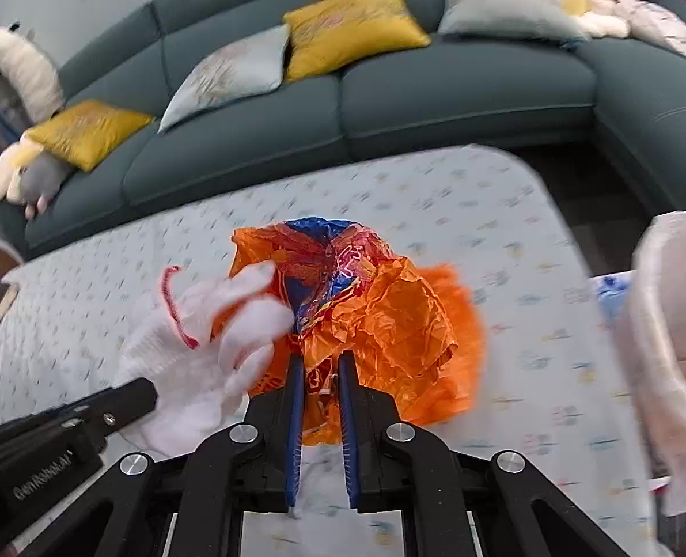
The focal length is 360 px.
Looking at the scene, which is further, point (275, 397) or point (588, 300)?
point (588, 300)

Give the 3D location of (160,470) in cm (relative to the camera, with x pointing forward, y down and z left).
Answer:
(6.5, 4.4, 4.0)

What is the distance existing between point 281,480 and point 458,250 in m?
0.303

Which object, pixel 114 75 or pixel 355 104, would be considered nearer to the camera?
pixel 355 104

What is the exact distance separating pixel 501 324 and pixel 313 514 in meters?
0.207

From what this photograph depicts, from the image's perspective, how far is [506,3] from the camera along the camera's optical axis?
0.694m

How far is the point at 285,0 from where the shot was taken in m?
1.039

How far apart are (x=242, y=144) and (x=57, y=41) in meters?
1.562

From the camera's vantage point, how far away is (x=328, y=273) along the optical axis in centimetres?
14.1

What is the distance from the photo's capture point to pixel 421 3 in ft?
3.143

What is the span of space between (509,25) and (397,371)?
1018 millimetres

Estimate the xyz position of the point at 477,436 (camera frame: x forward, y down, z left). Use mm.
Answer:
(223, 111, -96)

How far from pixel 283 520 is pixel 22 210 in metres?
1.607

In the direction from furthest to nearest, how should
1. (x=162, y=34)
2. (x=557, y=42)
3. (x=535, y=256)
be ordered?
(x=162, y=34)
(x=557, y=42)
(x=535, y=256)

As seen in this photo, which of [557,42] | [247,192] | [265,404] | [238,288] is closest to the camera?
[265,404]

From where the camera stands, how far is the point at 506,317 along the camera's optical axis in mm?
276

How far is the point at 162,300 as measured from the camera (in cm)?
16.2

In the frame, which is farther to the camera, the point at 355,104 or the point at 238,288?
the point at 355,104

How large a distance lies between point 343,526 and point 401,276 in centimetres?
18.4

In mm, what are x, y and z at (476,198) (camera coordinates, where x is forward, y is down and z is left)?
(374, -89, -150)

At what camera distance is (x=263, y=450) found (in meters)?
0.075

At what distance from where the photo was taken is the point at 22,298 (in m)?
0.543

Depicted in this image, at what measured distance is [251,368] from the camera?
0.440 feet
